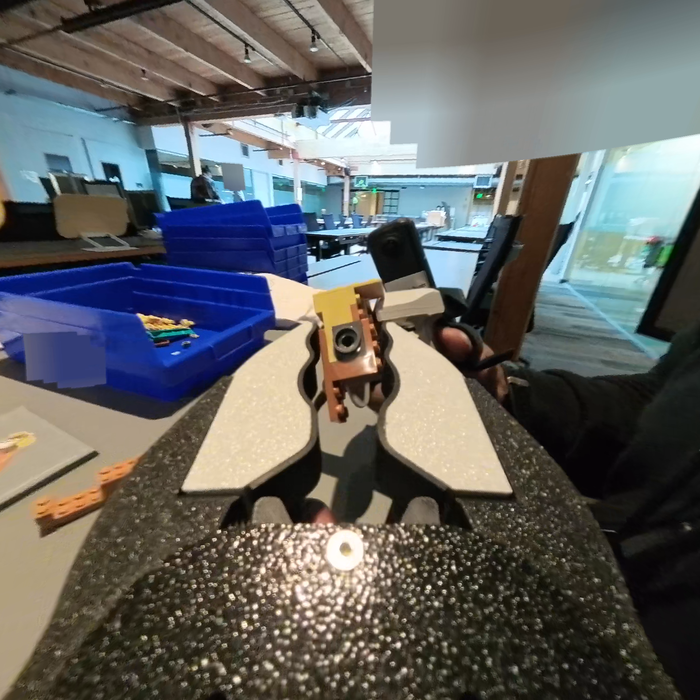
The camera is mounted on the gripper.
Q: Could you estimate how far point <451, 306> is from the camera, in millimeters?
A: 193 mm
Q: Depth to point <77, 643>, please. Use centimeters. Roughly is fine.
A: 4 cm
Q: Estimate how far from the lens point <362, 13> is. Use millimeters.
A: 3904 mm
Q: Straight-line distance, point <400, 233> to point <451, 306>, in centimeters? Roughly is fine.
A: 10 cm
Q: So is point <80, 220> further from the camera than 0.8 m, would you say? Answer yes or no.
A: Yes
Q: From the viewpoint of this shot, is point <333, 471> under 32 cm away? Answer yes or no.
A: Yes
